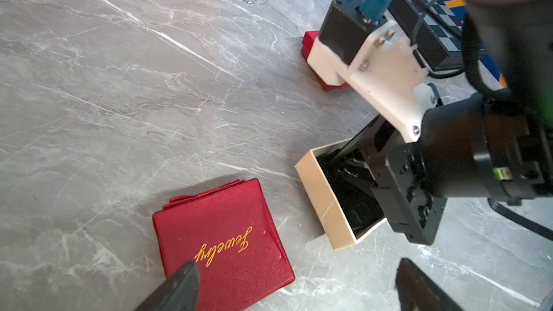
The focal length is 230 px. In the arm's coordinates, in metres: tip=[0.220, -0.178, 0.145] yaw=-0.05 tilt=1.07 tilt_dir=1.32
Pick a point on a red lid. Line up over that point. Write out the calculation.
Red lid: at (222, 241)
Going straight down, the gripper lands at: (255, 283)
Offset right in the picture: about -0.028 m
Offset up in the picture: about 0.027 m
Picture right, in the arm's axes = (cos(yaw), sin(yaw)) = (cos(-0.05), sin(-0.05)) = (0.999, -0.050)
Picture up, in the arm's axes = (-sin(yaw), cos(yaw)) = (0.050, 0.999)
Move = offset right * picture right + offset up * picture up = -0.028 * (0.999, -0.050) + 0.027 * (0.050, 0.999) = (-0.027, 0.028) m
Goal = tip + move = (0.220, -0.178) + (-0.027, 0.028) = (0.193, -0.150) m
Length of the move = sqrt((-0.027)^2 + 0.028^2) = 0.039 m
Lined up before the move (within 0.02 m)? 0.039 >= 0.02, so no
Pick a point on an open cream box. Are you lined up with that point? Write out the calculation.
Open cream box: at (325, 195)
Going straight down, the gripper lands at: (255, 283)
Offset right in the picture: about 0.057 m
Offset up in the picture: about 0.067 m
Picture right, in the arm's axes = (cos(yaw), sin(yaw)) = (cos(-0.05), sin(-0.05)) = (0.999, -0.050)
Picture up, in the arm's axes = (-sin(yaw), cos(yaw)) = (0.050, 0.999)
Move = offset right * picture right + offset up * picture up = 0.057 * (0.999, -0.050) + 0.067 * (0.050, 0.999) = (0.060, 0.064) m
Goal = tip + move = (0.220, -0.178) + (0.060, 0.064) = (0.280, -0.114) m
Length of the move = sqrt(0.060^2 + 0.064^2) = 0.088 m
Lined up (within 0.02 m)? 0.088 >= 0.02, so no
